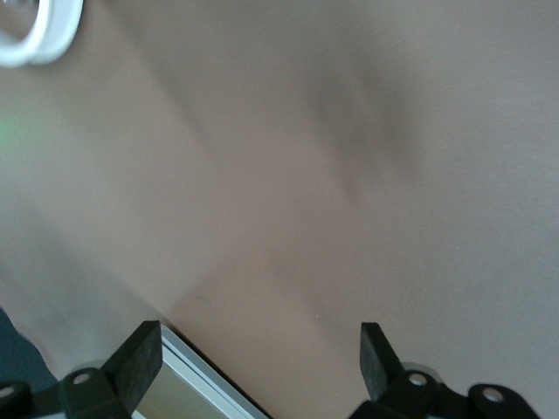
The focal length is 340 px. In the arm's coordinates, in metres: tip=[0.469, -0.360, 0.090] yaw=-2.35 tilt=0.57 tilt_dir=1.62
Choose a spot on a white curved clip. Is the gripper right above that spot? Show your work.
White curved clip: pixel (49, 38)
Spot straight below the gripper: (321, 239)
Offset right in the image ~ -0.202 m
Offset up in the image ~ 0.132 m
Image right, in the arm's axes = (cos(yaw), sin(yaw)) = (cos(-2.35), sin(-2.35)) = (-0.703, -0.711)
Image up, in the arm's axes = (-sin(yaw), cos(yaw)) = (0.711, -0.703)
Move = offset right * image right + offset up * image up = -0.202 * (-0.703, -0.711) + 0.132 * (0.711, -0.703) = (0.236, 0.051) m
Goal = tip + move = (0.469, -0.360) + (0.236, 0.051) = (0.705, -0.309) m
Length of the move = sqrt(0.236**2 + 0.051**2) = 0.241 m
Lined up (within 0.02 m)? 0.241 >= 0.02, so no
